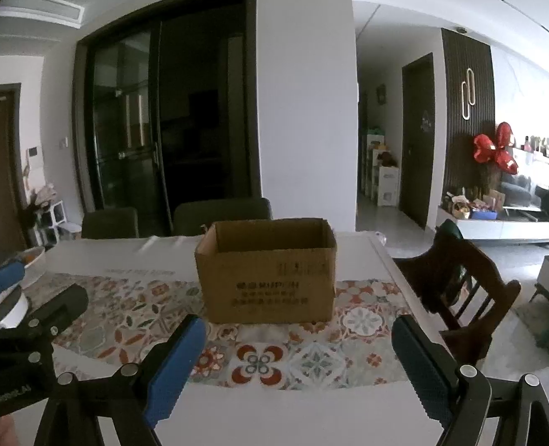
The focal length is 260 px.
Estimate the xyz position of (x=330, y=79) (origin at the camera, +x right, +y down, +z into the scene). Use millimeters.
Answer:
(310, -862, 1333)

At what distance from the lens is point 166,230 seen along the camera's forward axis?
73.95 inches

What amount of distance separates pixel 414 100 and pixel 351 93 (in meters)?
2.056

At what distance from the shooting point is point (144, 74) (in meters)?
1.483

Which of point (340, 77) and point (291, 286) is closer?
point (291, 286)

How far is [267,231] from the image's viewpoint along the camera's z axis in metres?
0.532

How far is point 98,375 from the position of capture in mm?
309

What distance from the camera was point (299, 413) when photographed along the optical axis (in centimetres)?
26.6

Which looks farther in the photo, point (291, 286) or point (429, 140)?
point (429, 140)

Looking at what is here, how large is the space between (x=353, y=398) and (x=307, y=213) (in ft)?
4.564

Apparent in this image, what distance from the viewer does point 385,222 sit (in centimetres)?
298.7

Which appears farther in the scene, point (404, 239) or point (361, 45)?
point (361, 45)

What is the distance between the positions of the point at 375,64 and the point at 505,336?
4.013 meters

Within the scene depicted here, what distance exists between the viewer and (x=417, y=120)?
2705 millimetres

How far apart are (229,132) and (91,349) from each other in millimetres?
1560

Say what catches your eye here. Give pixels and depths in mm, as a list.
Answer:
- open brown cardboard box [268,271]: 401 mm

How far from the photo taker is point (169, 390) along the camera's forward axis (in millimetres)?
72

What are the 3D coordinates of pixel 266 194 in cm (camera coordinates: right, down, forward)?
(-4.9, -17.7, 160.7)
